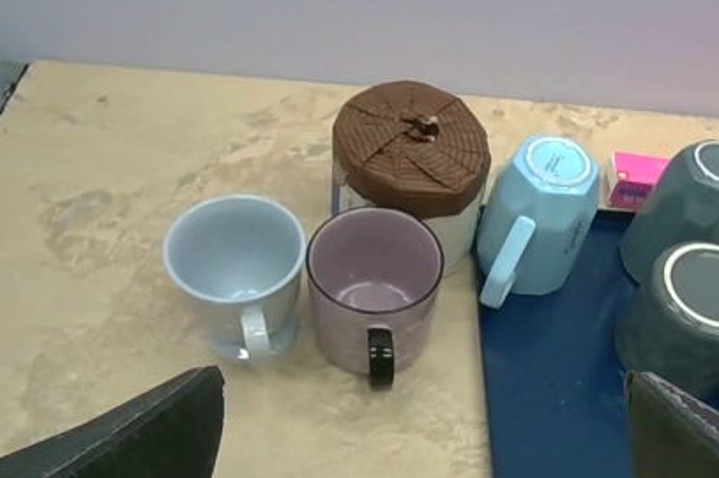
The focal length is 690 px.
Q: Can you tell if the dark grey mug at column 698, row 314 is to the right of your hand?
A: Yes
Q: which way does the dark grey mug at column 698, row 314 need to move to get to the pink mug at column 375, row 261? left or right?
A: left
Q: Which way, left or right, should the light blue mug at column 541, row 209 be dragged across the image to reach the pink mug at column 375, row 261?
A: left
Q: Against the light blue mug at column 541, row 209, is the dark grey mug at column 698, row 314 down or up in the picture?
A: down
